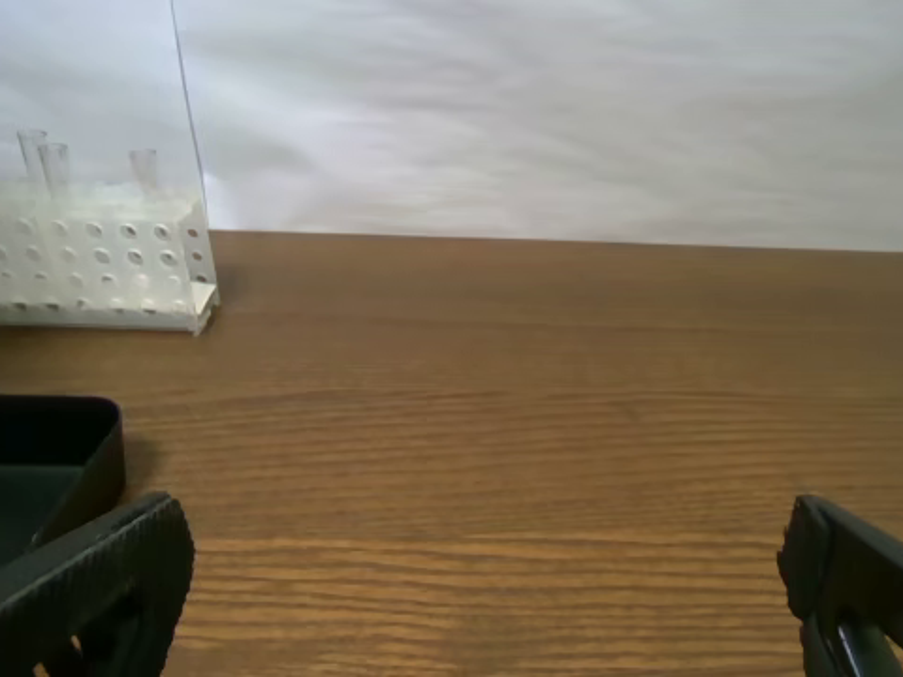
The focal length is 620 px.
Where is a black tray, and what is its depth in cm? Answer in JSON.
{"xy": [4, 463], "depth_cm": 33.0}
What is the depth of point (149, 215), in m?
0.41
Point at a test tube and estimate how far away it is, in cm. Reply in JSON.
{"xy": [49, 162], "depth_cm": 42.9}
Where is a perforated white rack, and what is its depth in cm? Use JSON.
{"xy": [93, 262], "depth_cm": 42.6}
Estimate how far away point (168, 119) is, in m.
0.55
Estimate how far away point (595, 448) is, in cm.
37.8
